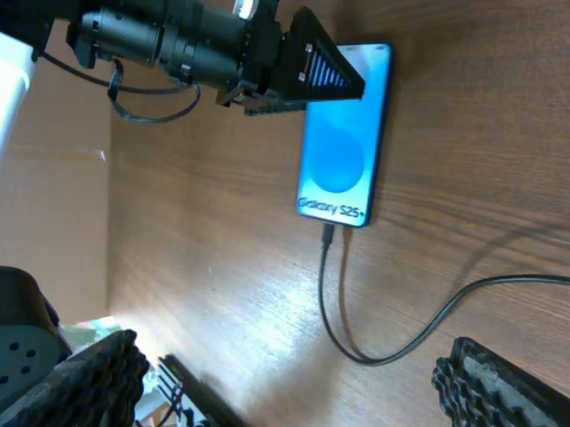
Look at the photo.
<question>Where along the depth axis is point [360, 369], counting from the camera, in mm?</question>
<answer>358</answer>
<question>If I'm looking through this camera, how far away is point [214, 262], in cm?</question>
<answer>55.3</answer>
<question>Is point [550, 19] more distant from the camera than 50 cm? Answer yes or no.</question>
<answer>no</answer>
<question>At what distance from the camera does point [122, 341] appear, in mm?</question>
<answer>87</answer>
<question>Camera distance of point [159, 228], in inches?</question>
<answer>27.2</answer>
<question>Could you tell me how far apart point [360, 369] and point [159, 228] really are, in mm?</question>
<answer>459</answer>
